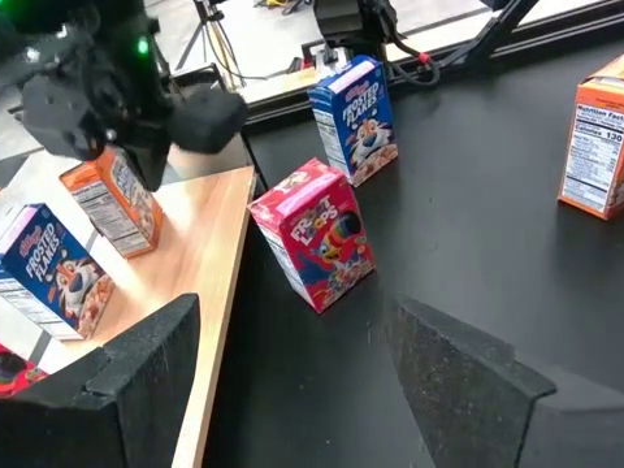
| the red box located at (306, 213) forward distance from tips along the tool axis | 21.9 cm |
| in-hand camera vertical offset from the gripper axis to the orange box located at (618, 151) | 1.0 cm up |
| the orange box located at (618, 151) offset left or right of the jaws | 25.9 cm right |
| claw alignment to the blue cereal box located at (349, 96) | 8.3 cm right and 4.4 cm up |
| forward distance from fingertips along the tool axis to the orange box located at (618, 151) | 21.8 cm |
| tool tip to the blue cereal box located at (349, 96) along axis | 35.6 cm |
